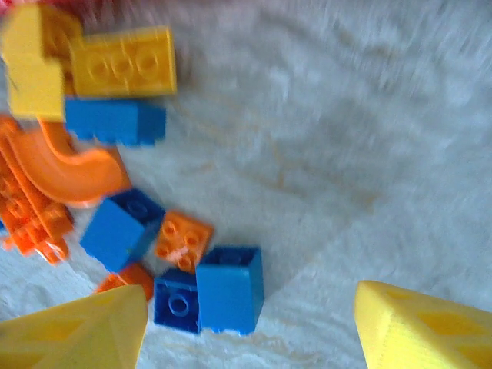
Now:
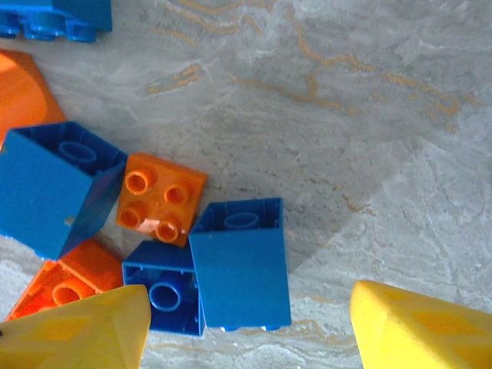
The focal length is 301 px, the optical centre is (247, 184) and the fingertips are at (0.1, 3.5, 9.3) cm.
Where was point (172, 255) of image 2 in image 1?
[185, 278]
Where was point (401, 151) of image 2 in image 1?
[338, 223]
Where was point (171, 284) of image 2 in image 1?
[184, 298]
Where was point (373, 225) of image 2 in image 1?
[321, 272]
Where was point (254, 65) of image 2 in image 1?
[245, 164]
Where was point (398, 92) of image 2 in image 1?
[335, 187]
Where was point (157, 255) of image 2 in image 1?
[176, 277]
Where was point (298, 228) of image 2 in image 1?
[272, 269]
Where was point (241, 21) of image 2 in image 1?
[239, 139]
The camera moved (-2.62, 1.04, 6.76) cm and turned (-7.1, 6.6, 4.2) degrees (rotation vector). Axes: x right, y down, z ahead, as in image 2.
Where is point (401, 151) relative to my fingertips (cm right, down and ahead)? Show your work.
Same point in image 1: (338, 223)
Lens distortion: small
With the camera's turn undone = (338, 223) rotated by (7.1, -6.6, -4.2) degrees = (302, 180)
Shift in x = 302 − 401 = -99 px
Pixels from centre = 302 − 247 = 55 px
Depth = (focal length × move right − pixels from centre × move ahead) ÷ shift = (301 × (-2.62) − 55 × 6.76) ÷ (-99) = (-788.62 − 371.8) ÷ (-99) = -1160.42 ÷ (-99) = 11.7 cm
Right of the camera = (x − centre x) × depth ÷ focal length = (401 − 247) × 11.7 ÷ 301 = 6.0 cm
Down from the camera = (y − centre y) × depth ÷ focal length = (151 − 184) × 11.7 ÷ 301 = -1.3 cm
From the fingertips = (right, down, depth) − fingertips = (6.0, -1.3, 11.7) − (0.1, 3.5, 9.3) = (5.9, -4.8, 2.4) cm
Between the fingers? no
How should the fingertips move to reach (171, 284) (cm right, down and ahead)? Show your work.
Same point in image 1: (184, 298)
Lens distortion: small
With the camera's turn undone = (184, 298) rotated by (7.1, -6.6, -4.2) degrees = (157, 265)
Shift in y = 265 − 284 = -19 px
Pixels from centre = 265 − 184 = 81 px
Depth = (focal length × move down − pixels from centre × move ahead) ÷ shift = (301 × 1.04 − 81 × 6.76) ÷ (-19) = (313.04 − 547.56) ÷ (-19) = -234.52 ÷ (-19) = 12.3 cm
Right of the camera = (x − centre x) × depth ÷ focal length = (171 − 247) × 12.3 ÷ 301 = -3.1 cm
Down from the camera = (y − centre y) × depth ÷ focal length = (284 − 184) × 12.3 ÷ 301 = 4.1 cm
From the fingertips = (right, down, depth) − fingertips = (-3.1, 4.1, 12.3) − (0.1, 3.5, 9.3) = (-3.2, 0.6, 3.0) cm
Between the fingers? no
